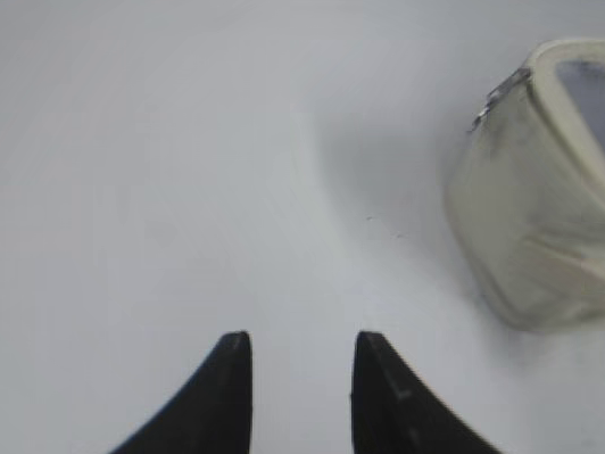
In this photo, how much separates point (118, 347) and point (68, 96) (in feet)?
0.78

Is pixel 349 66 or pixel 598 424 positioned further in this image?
pixel 349 66

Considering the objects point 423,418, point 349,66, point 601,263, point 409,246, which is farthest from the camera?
point 349,66

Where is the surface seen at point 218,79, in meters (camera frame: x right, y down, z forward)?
(-0.077, -0.136, 0.512)

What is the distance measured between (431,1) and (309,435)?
48.6cm

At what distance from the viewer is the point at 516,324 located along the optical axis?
40.4 cm

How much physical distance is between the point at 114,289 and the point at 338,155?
0.21 metres

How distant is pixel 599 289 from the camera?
0.33 metres

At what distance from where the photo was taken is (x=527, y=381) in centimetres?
38.7

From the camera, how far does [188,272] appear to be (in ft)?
1.30

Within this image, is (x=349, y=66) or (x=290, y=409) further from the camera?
(x=349, y=66)

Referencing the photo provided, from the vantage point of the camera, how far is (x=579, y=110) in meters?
0.34

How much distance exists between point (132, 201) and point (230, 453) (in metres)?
0.36

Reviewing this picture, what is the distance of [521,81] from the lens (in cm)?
35.0

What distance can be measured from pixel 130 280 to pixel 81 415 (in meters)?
0.09

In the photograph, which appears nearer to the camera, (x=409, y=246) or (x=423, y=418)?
(x=423, y=418)

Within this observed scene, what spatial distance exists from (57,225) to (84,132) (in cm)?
9.3

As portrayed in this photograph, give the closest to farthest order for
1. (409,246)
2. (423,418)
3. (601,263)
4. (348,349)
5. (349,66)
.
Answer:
(423,418)
(601,263)
(348,349)
(409,246)
(349,66)

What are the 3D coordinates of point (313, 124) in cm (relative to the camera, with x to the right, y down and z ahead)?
(1.0, -9.1, 49.6)

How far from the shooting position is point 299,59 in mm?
541

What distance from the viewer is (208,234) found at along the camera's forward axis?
0.42 metres

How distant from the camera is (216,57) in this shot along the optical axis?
52.9cm

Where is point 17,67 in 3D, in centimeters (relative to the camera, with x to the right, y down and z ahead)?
(-25.0, -14.0, 48.8)
